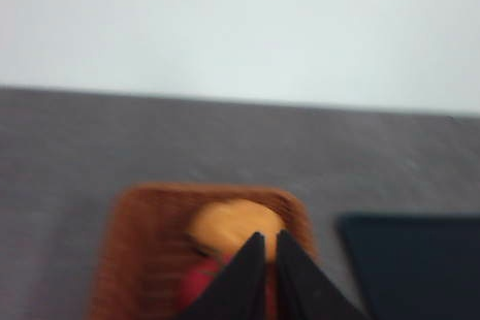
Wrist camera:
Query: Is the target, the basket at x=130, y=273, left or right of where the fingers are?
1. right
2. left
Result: 2
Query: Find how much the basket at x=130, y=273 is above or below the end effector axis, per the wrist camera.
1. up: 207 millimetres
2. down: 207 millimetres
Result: 2
